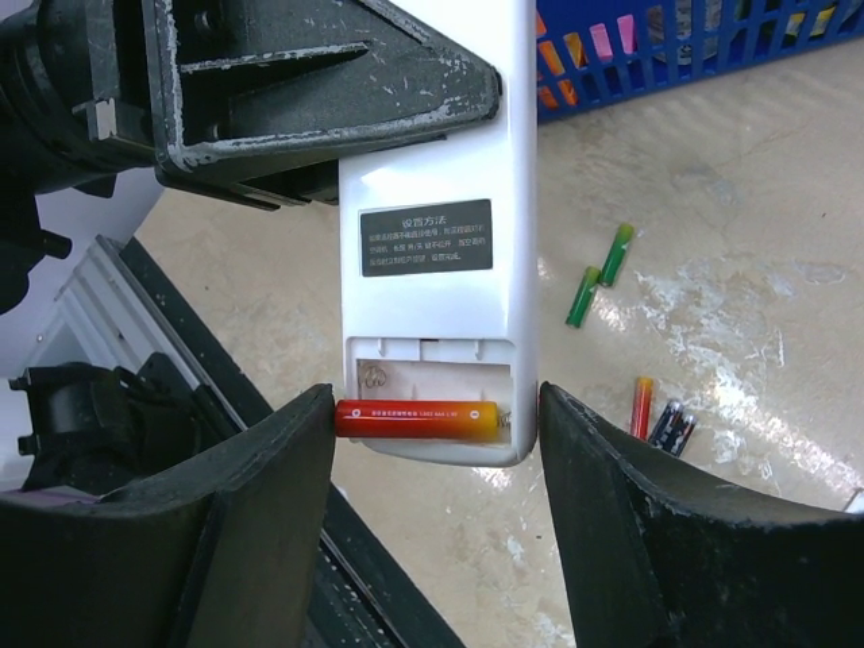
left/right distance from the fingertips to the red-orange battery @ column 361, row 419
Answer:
Left: 2.0 centimetres
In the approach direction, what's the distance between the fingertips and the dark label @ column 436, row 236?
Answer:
2.3 centimetres
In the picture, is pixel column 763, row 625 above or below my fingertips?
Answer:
Below
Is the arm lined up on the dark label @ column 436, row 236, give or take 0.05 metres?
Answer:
Yes
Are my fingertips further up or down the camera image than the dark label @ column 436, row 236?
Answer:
Down
